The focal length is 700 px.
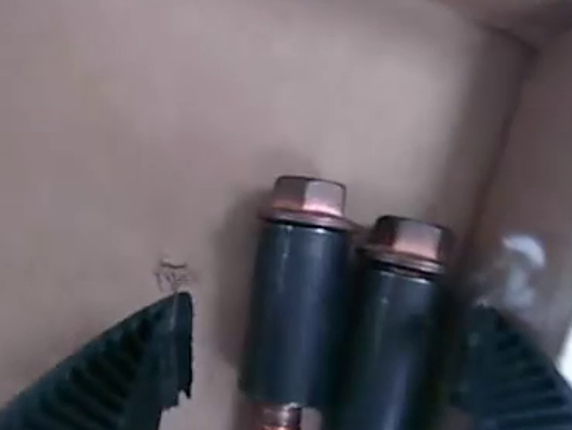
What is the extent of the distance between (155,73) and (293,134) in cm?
3.4

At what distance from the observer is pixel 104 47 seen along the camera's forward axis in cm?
15.7

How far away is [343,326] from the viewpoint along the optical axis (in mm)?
151

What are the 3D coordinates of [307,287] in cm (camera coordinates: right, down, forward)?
(0.4, 1.5, 14.5)

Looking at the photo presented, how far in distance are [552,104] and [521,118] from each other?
0.01 meters

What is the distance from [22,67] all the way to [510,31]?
0.369 ft

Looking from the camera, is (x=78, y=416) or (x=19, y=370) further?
(x=19, y=370)

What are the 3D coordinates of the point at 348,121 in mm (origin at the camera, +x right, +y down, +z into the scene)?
(14, -21, 161)

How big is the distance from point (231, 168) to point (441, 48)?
5.6cm

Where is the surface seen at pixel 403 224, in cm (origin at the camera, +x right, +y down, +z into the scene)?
(2.4, 0.2, 14.6)

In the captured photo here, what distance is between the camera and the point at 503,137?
0.542 feet

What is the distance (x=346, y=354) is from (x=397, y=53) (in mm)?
70

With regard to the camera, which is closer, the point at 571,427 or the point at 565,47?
the point at 571,427

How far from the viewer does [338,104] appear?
161 millimetres

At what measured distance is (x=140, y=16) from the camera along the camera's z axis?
0.518 feet

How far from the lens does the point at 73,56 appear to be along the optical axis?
0.512 ft

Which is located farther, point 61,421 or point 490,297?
point 490,297

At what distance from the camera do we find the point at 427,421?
0.481 feet

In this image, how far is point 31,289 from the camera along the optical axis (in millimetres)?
152

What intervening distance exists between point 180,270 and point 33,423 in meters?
0.06

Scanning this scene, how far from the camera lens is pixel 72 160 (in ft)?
0.51
